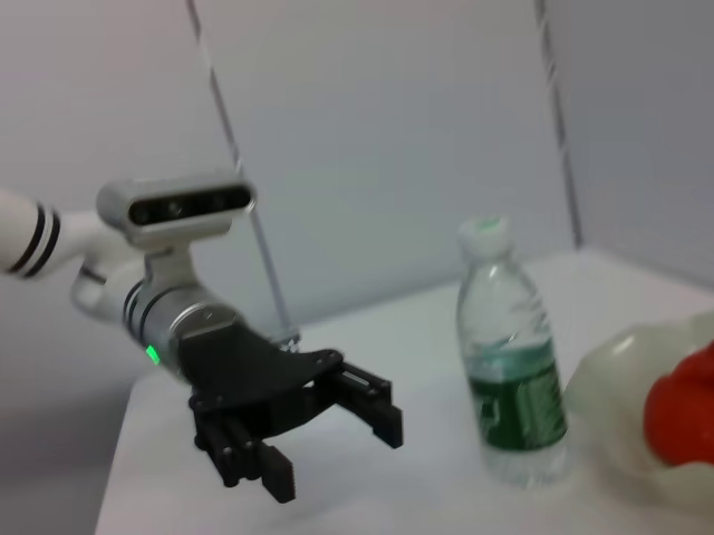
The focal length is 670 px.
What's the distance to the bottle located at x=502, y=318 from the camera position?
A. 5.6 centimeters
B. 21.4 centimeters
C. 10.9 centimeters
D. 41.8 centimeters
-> D
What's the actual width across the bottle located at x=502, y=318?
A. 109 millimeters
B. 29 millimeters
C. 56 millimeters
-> C
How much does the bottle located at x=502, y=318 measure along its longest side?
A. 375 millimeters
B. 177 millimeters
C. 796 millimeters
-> B
